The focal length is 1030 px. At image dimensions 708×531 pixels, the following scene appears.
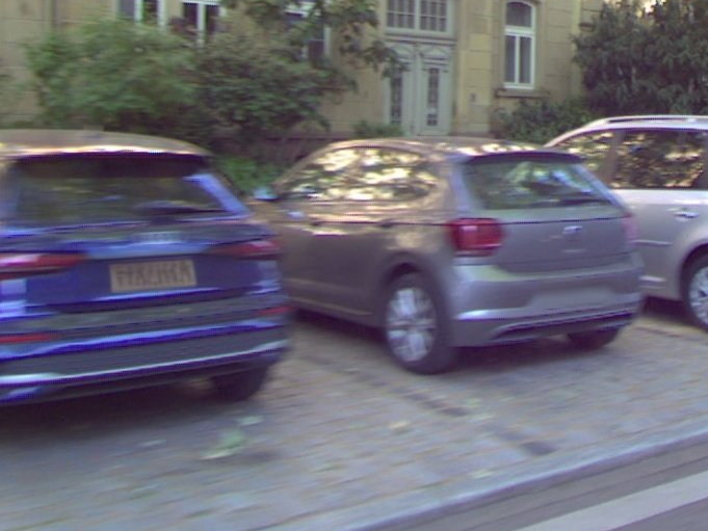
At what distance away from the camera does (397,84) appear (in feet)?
63.3

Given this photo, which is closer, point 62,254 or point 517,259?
point 62,254

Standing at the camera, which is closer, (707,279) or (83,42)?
(707,279)

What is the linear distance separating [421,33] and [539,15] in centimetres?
369

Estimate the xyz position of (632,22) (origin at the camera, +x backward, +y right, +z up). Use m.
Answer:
(-21.79, 6.12, 5.11)

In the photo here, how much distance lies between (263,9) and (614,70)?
867 cm

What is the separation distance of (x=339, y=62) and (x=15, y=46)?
5.05 m

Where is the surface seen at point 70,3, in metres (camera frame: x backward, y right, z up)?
(-15.75, -4.20, 3.79)

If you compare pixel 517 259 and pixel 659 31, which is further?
pixel 659 31

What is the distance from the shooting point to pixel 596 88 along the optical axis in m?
21.2

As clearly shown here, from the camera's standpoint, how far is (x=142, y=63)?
42.3ft

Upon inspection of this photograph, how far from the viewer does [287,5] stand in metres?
17.9

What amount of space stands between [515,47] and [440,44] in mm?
3022

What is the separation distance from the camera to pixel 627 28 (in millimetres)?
20906

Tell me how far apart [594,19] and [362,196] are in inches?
651

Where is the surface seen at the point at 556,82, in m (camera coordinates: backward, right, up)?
(-22.10, 4.46, 3.83)

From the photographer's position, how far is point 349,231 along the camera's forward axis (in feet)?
23.4

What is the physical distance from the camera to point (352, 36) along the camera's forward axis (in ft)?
56.2

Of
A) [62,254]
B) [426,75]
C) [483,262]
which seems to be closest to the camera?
[62,254]

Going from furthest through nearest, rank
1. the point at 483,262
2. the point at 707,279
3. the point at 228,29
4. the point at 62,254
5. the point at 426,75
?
the point at 426,75, the point at 228,29, the point at 707,279, the point at 483,262, the point at 62,254

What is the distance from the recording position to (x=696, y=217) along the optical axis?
7.79m

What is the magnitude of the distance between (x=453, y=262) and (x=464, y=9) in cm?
1440

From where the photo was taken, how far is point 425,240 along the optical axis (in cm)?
639
